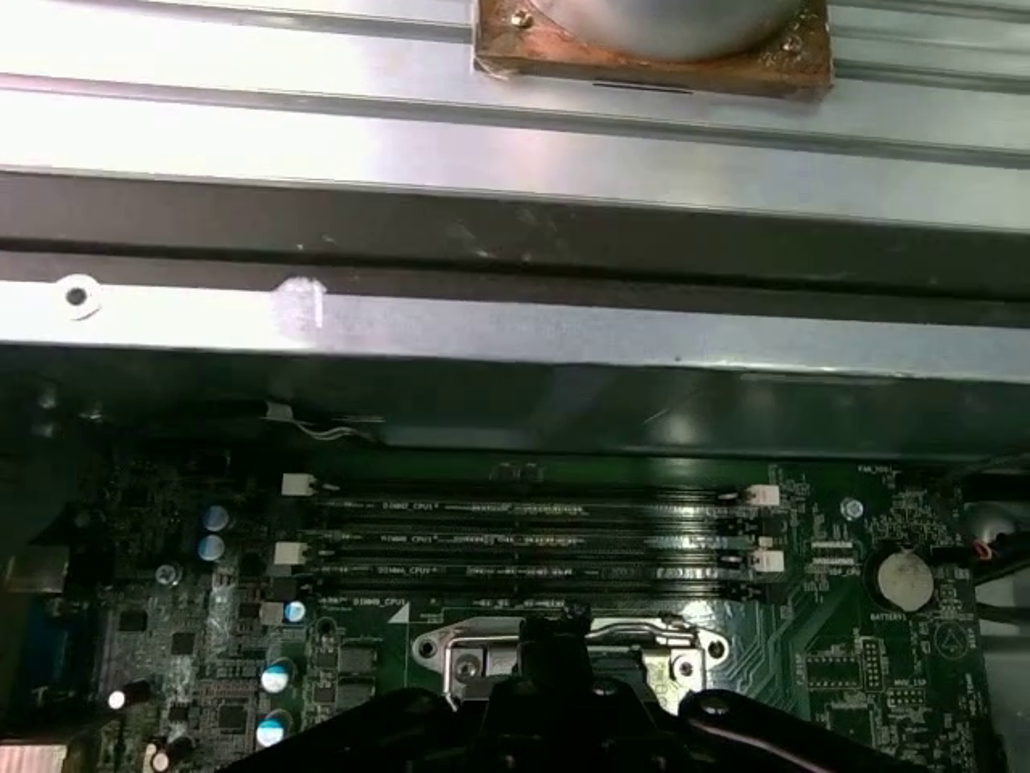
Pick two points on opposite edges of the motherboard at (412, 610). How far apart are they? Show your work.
True size ≈ 29.3 cm
Edge pixels: (100, 611), (974, 609)
Apparent size = √((974 - 100)² + (611 - 609)²) = 874 px
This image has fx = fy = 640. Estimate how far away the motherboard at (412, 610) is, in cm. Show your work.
Distance from the camera = focal length · true size / apparent size = 640 · 29.3 / 874 = 21.5 cm
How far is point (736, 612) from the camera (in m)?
0.214
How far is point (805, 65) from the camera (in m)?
0.272
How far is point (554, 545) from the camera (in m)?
0.212
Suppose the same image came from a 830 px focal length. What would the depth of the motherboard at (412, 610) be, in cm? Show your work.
Distance from the camera = focal length · true size / apparent size = 830 · 29.3 / 874 = 27.8 cm
